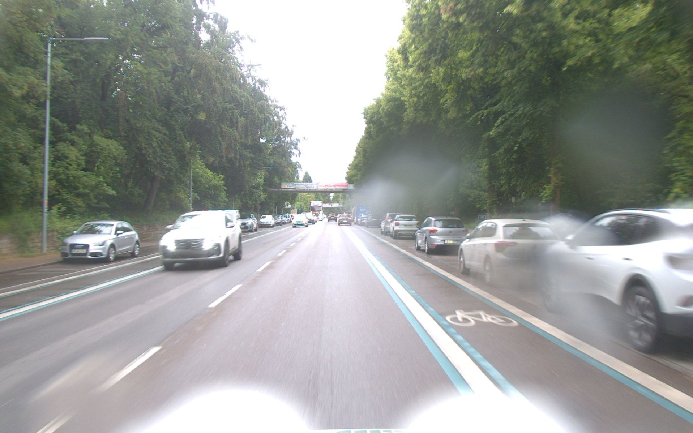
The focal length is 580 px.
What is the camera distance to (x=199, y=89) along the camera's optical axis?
34513mm

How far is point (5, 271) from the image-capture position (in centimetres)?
1726

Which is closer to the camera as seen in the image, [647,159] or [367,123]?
[647,159]

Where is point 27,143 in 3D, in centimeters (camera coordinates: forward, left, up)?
(2269, 1235, 270)

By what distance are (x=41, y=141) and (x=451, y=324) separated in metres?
26.2

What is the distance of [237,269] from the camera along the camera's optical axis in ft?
54.0

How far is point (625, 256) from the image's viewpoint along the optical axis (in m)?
7.30

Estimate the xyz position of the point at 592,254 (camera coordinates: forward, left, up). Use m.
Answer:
(8.19, -3.47, -0.51)

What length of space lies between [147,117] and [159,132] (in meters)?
1.65

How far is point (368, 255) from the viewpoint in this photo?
834 inches

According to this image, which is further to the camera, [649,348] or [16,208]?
[16,208]

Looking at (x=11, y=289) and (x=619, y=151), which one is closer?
(x=11, y=289)

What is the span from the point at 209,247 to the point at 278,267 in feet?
7.84

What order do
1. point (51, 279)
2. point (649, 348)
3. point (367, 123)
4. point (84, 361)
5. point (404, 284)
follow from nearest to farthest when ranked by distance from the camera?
point (84, 361)
point (649, 348)
point (404, 284)
point (51, 279)
point (367, 123)

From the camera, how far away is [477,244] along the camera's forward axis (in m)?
14.1

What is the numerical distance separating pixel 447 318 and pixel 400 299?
2.05m

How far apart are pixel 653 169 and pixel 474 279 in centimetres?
1560

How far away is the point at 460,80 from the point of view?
72.0 feet

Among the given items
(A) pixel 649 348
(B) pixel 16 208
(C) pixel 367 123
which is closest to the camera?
(A) pixel 649 348

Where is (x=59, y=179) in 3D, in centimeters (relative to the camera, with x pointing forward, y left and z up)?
(2771, 1356, 166)

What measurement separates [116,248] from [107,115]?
46.4 feet

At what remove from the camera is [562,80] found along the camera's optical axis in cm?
1862

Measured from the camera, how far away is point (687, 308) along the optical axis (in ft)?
20.3
